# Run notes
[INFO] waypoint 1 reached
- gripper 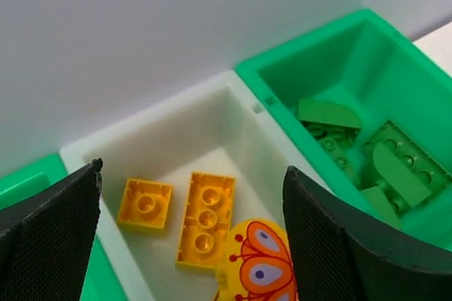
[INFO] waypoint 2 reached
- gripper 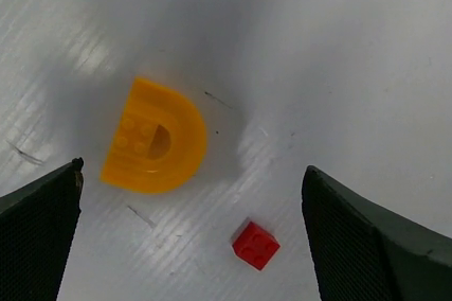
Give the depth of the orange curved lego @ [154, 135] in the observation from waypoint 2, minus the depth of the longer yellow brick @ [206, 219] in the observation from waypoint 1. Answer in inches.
-3.8 in.

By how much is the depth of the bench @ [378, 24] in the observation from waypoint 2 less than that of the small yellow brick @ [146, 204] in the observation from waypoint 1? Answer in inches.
3.5 in.

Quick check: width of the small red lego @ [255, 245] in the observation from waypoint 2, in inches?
0.7 in.

